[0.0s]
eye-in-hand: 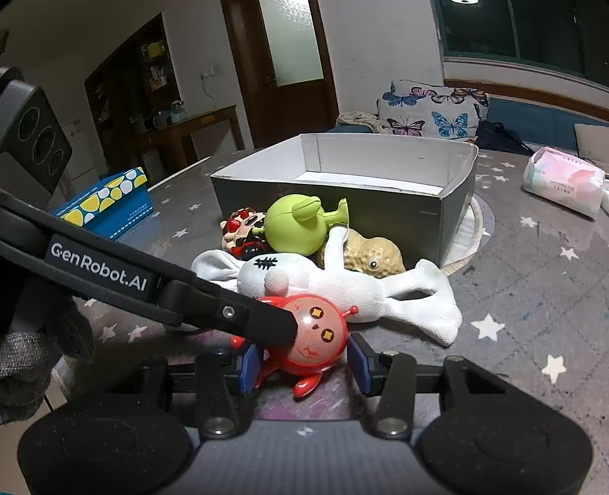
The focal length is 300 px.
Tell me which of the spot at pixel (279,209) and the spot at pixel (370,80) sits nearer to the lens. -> the spot at pixel (279,209)
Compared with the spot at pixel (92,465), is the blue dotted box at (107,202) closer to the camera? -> no
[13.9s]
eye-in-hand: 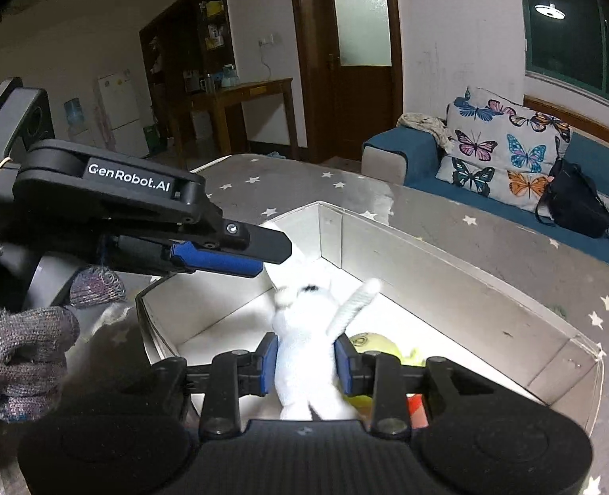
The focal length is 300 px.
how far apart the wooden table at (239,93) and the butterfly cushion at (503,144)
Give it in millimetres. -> roughly 1717 mm
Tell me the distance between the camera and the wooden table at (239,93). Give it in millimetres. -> roughly 1884 mm
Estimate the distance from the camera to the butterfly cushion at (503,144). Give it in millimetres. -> roughly 1079 mm
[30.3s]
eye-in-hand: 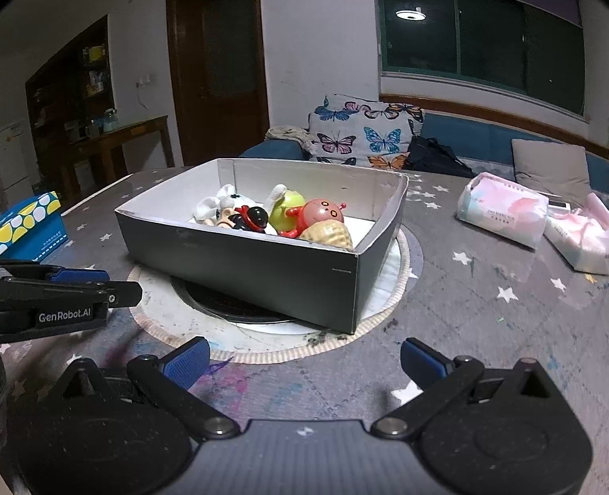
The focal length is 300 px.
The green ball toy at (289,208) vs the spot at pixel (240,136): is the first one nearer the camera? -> yes
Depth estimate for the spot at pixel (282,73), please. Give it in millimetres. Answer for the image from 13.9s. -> roughly 2187 mm
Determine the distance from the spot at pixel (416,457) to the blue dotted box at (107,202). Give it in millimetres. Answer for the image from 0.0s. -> roughly 526 mm
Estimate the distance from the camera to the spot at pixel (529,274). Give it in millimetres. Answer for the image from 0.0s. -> roughly 200 mm
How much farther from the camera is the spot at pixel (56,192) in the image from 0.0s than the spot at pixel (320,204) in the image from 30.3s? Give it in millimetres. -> 2868 mm
